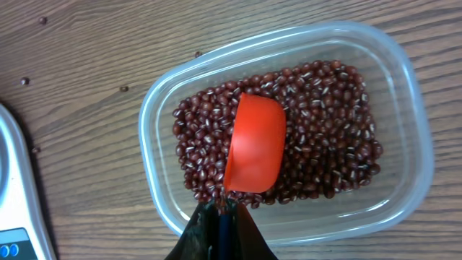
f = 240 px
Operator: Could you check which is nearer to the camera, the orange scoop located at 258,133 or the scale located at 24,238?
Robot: the orange scoop
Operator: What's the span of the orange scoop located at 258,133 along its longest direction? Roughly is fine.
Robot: 2 inches
